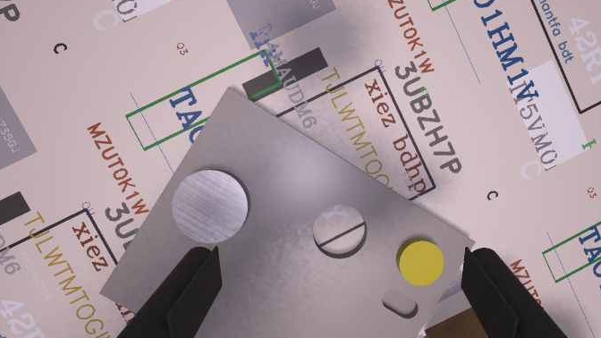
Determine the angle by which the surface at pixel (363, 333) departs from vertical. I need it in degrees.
90
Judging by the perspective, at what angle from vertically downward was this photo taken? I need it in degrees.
4
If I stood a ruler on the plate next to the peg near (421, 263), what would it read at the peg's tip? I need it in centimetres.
0.8
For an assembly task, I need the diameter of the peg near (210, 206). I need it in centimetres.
4.0
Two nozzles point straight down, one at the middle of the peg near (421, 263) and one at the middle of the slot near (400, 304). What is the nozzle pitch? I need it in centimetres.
2.9
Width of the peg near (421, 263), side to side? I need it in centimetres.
2.6
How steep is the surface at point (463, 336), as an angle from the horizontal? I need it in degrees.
90
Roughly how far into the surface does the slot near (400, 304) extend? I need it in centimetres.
0.5
